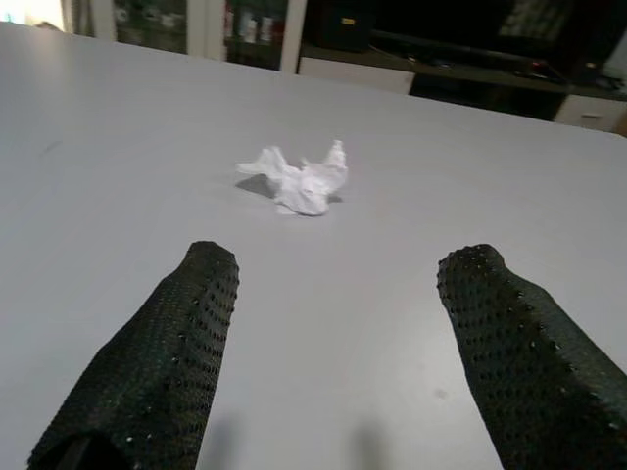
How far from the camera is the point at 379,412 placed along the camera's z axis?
19.0 centimetres

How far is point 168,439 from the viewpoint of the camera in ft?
0.199

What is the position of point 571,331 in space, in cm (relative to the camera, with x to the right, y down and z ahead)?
(4.2, 1.7, 6.5)

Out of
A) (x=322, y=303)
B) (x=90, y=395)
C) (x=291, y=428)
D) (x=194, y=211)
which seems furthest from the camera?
(x=194, y=211)

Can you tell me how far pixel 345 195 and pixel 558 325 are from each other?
30.6 cm

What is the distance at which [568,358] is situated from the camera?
60 mm

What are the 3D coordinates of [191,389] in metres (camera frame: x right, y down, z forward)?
(-0.021, 0.027, 0.068)

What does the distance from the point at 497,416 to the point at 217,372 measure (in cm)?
5.6

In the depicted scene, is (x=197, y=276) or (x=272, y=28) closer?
(x=197, y=276)

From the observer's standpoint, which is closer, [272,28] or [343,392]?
[343,392]

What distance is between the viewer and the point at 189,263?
8.3 cm

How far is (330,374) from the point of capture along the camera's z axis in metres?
0.203

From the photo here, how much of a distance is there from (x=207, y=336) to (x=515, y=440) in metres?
0.058

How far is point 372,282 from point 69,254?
0.191 m

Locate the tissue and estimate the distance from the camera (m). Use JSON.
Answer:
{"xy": [297, 178], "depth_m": 0.333}

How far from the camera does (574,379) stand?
0.058m

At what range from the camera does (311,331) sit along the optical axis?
0.733 ft

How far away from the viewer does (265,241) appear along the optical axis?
28.9 centimetres
